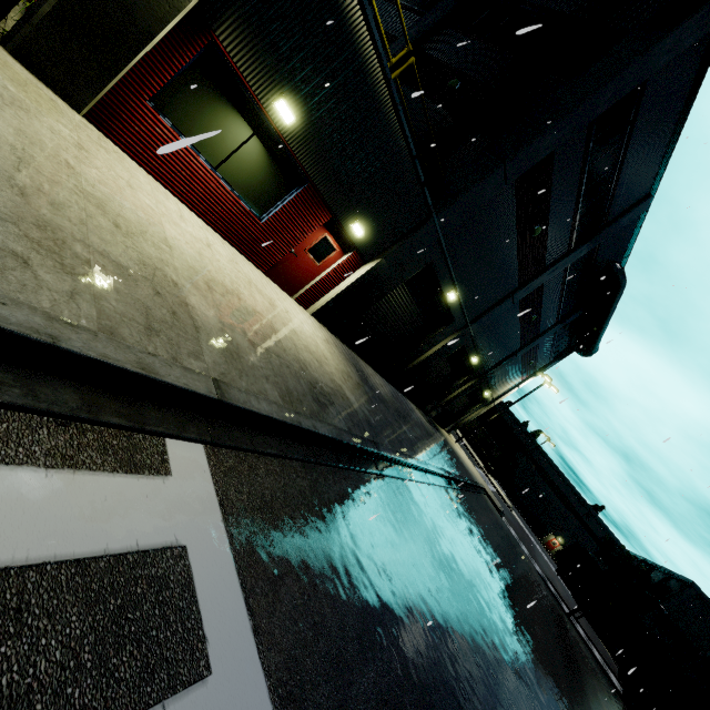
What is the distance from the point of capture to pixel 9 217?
9.63ft

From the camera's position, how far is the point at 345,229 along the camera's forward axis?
9922 mm

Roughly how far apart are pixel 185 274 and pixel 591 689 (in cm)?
2048

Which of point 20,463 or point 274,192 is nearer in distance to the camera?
point 20,463

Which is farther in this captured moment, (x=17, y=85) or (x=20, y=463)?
(x=17, y=85)

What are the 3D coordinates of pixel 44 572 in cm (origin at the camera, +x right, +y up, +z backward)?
(-167, -117, -191)

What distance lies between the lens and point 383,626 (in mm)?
4336

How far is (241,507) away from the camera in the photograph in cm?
353

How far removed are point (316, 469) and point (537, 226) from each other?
13.5m

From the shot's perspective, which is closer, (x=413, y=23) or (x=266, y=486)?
(x=266, y=486)

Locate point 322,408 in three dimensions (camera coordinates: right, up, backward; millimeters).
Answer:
(-614, -1010, -6664)

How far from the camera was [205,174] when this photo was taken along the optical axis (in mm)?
7270

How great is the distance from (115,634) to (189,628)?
50 centimetres

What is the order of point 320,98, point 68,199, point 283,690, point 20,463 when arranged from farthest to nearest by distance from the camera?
point 320,98 → point 68,199 → point 283,690 → point 20,463

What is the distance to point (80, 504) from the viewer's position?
7.47ft

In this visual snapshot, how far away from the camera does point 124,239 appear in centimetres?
435

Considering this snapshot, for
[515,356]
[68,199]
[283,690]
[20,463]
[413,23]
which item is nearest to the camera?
[20,463]

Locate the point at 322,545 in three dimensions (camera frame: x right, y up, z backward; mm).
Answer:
(-398, -2313, -4316)

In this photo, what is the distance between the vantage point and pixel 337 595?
3959mm

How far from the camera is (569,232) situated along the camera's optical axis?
1570 centimetres

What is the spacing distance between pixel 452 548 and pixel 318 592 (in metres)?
6.90

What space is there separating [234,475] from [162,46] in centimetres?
666

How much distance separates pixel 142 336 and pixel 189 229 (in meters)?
4.02
